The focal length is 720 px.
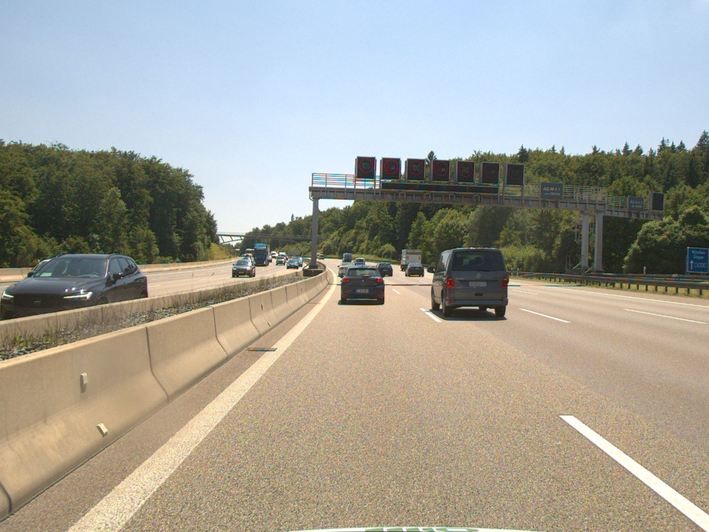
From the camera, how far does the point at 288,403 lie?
7.95 meters

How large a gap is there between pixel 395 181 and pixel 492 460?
160 ft

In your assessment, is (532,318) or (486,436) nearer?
(486,436)

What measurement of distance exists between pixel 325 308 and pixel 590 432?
19175mm

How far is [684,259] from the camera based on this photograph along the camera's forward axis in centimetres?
7182

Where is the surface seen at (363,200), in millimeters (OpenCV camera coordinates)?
(721, -4804, 54820)

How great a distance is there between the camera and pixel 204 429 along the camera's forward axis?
6.72 m

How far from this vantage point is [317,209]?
5454 cm

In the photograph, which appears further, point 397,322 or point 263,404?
point 397,322

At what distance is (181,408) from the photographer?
763 cm

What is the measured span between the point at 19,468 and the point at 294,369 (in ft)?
19.6

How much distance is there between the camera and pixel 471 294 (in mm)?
19293

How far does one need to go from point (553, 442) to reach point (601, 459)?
49 cm

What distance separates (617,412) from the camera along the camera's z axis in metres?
7.38

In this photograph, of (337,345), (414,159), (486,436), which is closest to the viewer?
(486,436)

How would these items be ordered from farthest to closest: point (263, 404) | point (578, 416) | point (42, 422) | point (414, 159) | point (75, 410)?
point (414, 159) > point (263, 404) > point (578, 416) > point (75, 410) > point (42, 422)

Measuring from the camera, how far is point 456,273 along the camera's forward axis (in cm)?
1952

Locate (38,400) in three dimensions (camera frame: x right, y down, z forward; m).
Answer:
(-2.23, 0.91, 5.15)

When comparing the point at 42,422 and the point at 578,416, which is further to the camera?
the point at 578,416

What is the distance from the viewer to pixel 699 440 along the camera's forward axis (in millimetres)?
6228

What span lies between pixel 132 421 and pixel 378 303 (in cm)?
2122

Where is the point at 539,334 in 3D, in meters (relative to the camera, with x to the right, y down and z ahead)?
(4.15, 1.45, 15.86)

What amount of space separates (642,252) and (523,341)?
2523 inches
